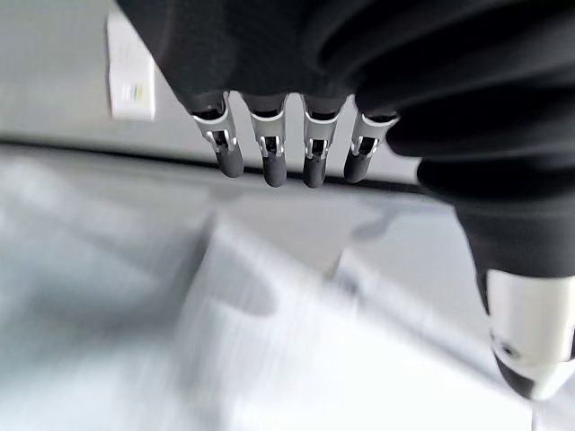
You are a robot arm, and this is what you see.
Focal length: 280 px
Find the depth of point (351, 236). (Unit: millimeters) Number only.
439

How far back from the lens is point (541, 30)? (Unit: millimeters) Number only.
42

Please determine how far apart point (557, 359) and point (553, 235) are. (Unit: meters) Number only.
0.048

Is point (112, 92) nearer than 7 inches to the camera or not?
No.

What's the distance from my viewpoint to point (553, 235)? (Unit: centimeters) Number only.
6.1

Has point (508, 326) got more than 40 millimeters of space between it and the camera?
Yes.

